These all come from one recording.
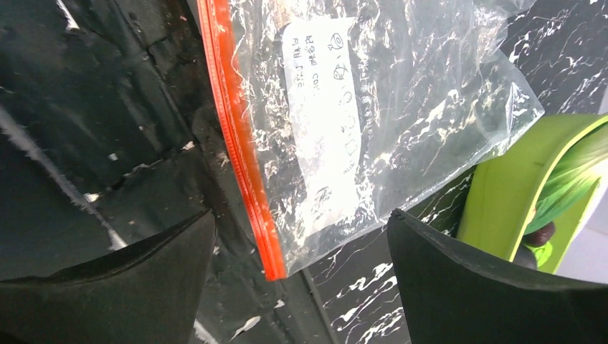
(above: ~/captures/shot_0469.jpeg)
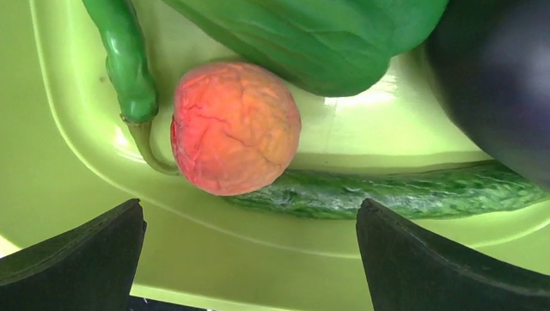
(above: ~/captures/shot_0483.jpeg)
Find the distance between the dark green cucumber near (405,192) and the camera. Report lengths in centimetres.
21.1 centimetres

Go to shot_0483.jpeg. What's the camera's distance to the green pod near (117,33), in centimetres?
16.0 centimetres

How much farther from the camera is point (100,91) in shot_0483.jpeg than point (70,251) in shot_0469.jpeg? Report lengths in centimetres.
4.5 centimetres

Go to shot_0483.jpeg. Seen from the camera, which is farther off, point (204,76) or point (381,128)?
point (381,128)

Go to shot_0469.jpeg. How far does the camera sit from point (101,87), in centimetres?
14.2 centimetres

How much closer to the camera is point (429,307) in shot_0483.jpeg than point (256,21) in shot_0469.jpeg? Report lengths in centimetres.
7.8 centimetres

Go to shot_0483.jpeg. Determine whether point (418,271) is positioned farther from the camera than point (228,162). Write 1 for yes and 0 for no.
0

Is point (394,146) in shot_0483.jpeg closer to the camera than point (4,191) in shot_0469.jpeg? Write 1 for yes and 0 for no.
0

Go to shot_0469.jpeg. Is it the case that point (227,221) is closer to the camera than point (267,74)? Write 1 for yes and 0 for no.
0

